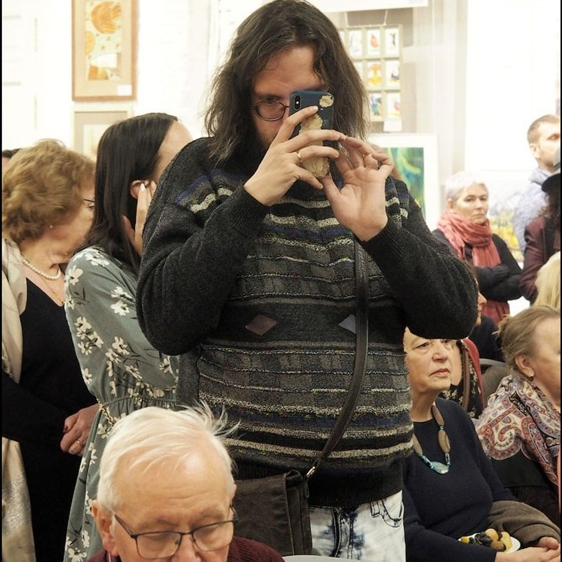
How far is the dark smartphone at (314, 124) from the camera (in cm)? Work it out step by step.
Opposite edges: (319, 91), (316, 177)
True size parallel to the image plane: about 14.7 cm
Apparent size = sqrt((319 - 316)^2 + (177 - 91)^2) = 86 px
Focal length: about 1950 px
Depth = focal length * true size / apparent size = 1950 * 14.7 / 86 = 333.3 cm
